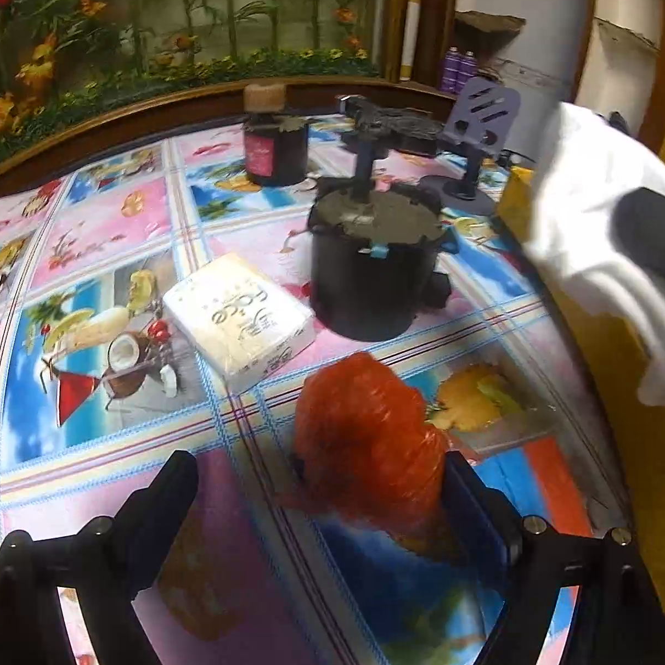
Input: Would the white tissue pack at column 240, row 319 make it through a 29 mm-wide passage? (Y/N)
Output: N.
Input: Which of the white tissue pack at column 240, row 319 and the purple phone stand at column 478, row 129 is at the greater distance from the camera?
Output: The more distant is the purple phone stand.
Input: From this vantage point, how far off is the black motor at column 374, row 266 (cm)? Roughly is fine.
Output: Close to 13 cm.
